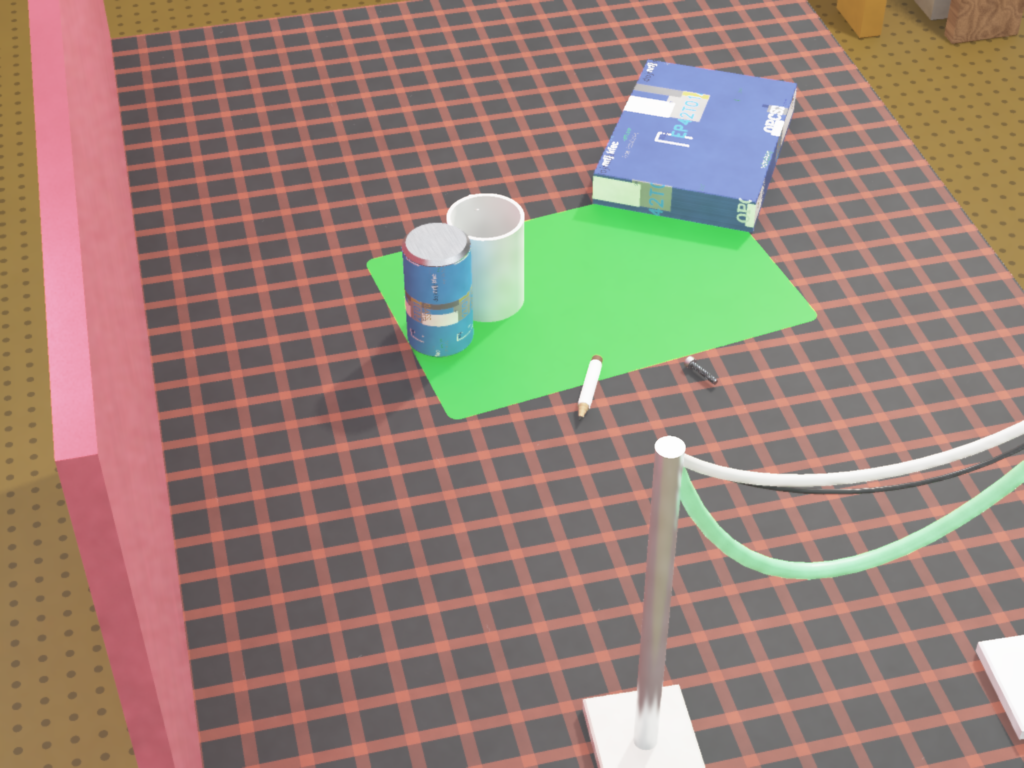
### The mug near (493,254) closer than 0.8 m to the lens? (Y/N)
N

### Which sits in front relative to the camera, the marker near (589,384) or the box near (696,145)? Use a full sentence.
Comparing the marker near (589,384) with the box near (696,145), the nearer to the camera is the marker.

### From the camera, how far is the can near (438,289)? Use a full sentence.
The camera's distance to the can near (438,289) comes out to 1.57 m.

### Give me the depth of the point at (512,261). Use a full sentence.
Measured from the camera, the point at (512,261) is 1.63 m away.

### Under 2.4 m from the camera, the point at (589,701)? (Y/N)
Y

### Which one is closer to the lens, the point at (642,712) or the point at (473,219), in this image? Use a full sentence.
When the point at (642,712) and the point at (473,219) are compared by distance to the camera, the closer is the point at (642,712).

### How much distance lies between the can near (438,289) and the point at (642,712), point to point? Use a full sentence.
The vector from the can near (438,289) to the point at (642,712) has a length of 0.50 m.

### I want to know how far the point at (703,136) is from the camera. Use a full sentence.
Judging by eye, the point at (703,136) is 1.84 m from the camera.

